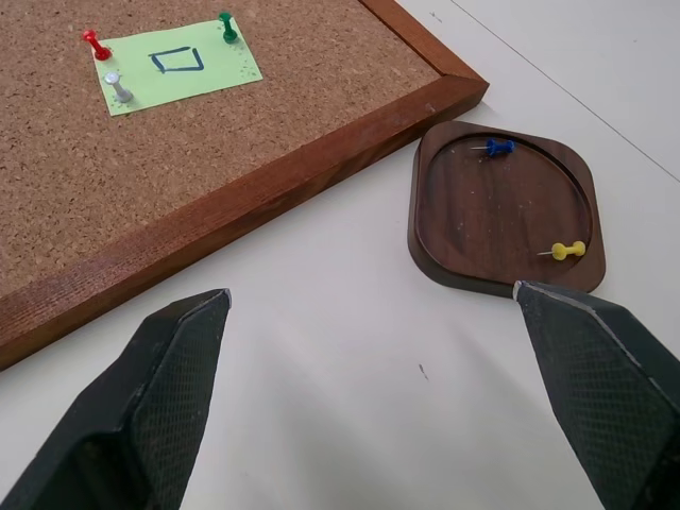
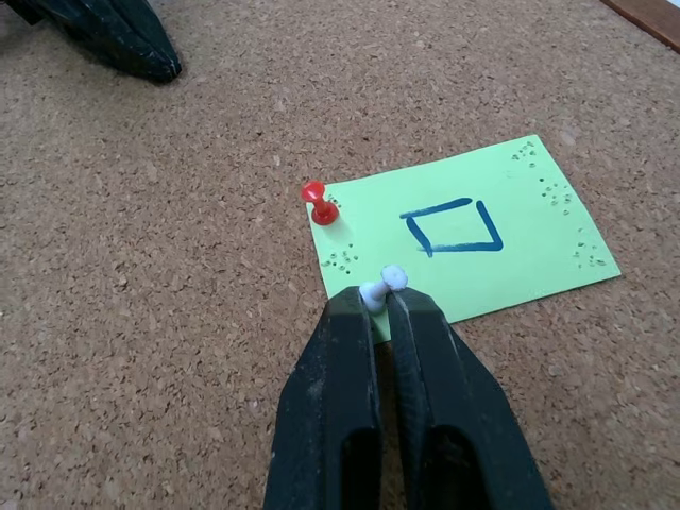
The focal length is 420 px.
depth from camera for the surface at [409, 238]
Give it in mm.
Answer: ~118 mm
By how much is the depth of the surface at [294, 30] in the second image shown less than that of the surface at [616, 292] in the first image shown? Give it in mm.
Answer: 26 mm
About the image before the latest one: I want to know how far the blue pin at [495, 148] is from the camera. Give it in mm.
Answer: ~207 mm
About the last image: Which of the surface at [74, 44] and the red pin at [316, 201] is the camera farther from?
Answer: The surface at [74, 44]
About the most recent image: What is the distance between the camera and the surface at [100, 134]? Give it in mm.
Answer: ~146 mm
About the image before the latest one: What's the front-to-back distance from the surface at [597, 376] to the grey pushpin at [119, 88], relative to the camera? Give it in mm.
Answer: ~118 mm
